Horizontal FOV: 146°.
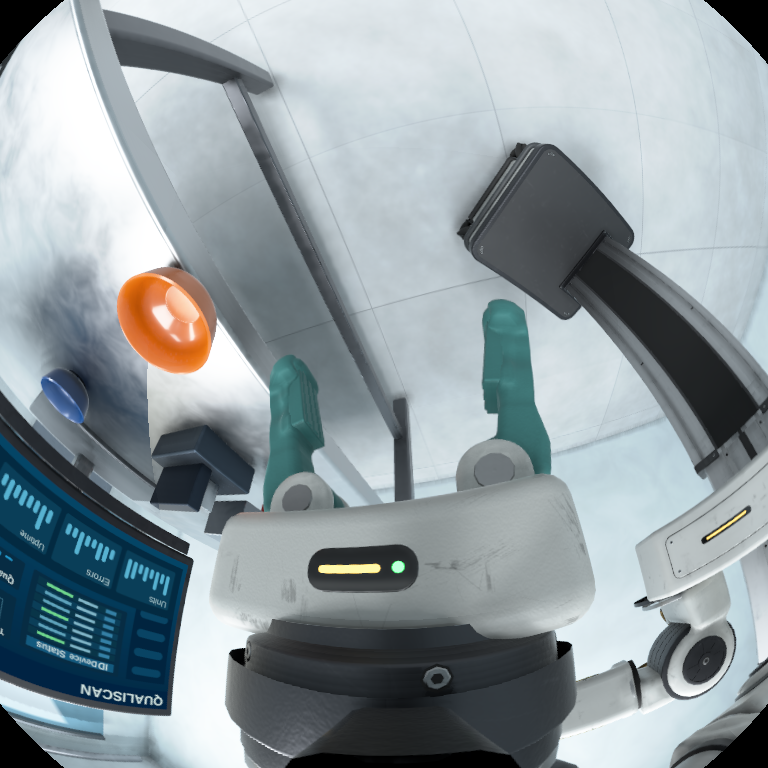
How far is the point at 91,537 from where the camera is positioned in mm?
405

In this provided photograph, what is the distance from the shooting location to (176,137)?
0.606 metres

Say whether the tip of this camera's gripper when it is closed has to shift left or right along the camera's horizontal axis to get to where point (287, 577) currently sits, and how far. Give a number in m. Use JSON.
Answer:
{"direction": "left", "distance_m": 0.021}

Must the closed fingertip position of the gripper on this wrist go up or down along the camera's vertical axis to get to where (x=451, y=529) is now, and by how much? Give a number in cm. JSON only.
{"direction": "down", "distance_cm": 3.8}

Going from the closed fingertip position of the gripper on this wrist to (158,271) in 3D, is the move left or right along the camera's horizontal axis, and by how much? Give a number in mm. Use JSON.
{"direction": "left", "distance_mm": 187}

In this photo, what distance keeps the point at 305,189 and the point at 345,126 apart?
246mm

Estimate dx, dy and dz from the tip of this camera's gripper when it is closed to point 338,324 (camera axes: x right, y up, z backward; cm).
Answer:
(-13.9, 16.2, -75.6)

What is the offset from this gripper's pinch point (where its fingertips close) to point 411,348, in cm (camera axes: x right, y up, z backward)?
(11.2, 13.4, -113.9)

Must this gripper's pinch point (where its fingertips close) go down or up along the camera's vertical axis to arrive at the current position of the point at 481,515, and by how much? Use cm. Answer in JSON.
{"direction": "down", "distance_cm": 3.6}

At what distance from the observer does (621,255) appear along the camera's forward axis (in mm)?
573

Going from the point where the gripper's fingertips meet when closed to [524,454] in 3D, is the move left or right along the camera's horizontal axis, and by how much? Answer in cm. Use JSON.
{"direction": "right", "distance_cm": 2.8}

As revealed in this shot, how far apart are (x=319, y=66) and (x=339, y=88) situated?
106mm

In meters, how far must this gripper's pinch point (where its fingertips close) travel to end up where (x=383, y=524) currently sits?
0.085

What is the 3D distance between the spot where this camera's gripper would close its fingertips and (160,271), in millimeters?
210

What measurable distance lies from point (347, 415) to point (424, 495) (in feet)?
2.901

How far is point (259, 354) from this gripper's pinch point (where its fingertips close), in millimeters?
252

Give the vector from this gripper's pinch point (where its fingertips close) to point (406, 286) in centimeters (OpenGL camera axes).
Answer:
(7.9, 34.2, -94.2)

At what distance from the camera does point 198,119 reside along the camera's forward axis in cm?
58.0

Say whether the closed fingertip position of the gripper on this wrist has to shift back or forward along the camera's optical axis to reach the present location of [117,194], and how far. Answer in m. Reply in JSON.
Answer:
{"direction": "forward", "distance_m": 0.039}

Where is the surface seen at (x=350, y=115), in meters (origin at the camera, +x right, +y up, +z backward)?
(-0.100, 0.801, -0.644)
